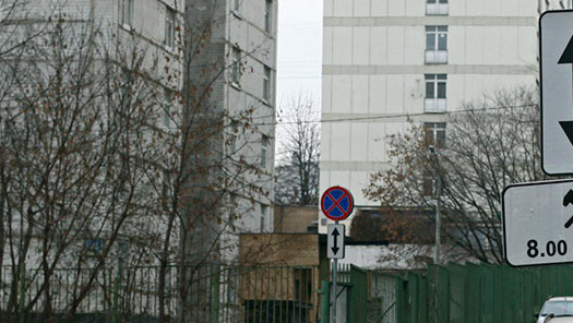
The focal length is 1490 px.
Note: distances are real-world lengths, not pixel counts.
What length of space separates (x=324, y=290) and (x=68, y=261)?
5301 mm

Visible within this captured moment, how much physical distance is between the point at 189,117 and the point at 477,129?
40.4 metres

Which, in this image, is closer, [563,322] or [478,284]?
[563,322]

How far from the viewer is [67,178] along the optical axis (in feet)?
99.1

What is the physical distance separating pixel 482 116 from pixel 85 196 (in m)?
43.0

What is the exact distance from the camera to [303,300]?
31289 mm

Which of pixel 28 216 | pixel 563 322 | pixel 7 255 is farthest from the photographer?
pixel 7 255

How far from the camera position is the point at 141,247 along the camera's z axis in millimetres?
30892

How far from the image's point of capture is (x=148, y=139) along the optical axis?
126 ft

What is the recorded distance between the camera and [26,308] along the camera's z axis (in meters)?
30.6

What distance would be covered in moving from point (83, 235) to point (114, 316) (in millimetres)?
1763

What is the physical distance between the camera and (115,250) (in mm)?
31130

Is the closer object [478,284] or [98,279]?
[98,279]

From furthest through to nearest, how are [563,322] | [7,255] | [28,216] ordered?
[7,255]
[28,216]
[563,322]

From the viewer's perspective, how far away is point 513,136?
2717 inches

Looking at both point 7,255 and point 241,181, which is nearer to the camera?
point 241,181

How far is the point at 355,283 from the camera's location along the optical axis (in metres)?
30.4

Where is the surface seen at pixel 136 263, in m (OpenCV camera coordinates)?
(-3.02, 2.07, 30.81)

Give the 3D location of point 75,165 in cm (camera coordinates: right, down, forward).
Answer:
(-418, 7, 3032)

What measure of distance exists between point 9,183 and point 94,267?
250 cm

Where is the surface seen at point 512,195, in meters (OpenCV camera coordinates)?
(0.88, 0.14, 5.79)

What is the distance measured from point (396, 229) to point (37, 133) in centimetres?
4113

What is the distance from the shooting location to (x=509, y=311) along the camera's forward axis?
48930mm
